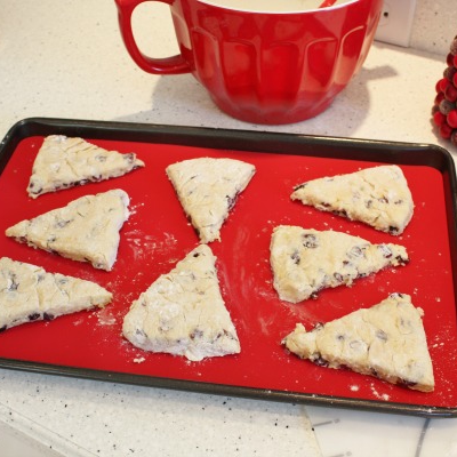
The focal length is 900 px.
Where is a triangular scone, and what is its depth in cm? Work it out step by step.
Location: (373, 343)
Edges: (283, 338), (427, 349)
Size in pixels = √((427 - 283)² + (349 - 338)²) = 144 px
Real size ≈ 10.9 cm
Depth = focal length × real size / size in pixels = 900 × 10.9 / 144 = 68.1 cm
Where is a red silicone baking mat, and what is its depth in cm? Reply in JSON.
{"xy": [235, 277], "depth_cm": 73.7}
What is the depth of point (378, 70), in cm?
94.5
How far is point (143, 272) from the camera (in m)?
0.744
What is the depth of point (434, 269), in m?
0.733
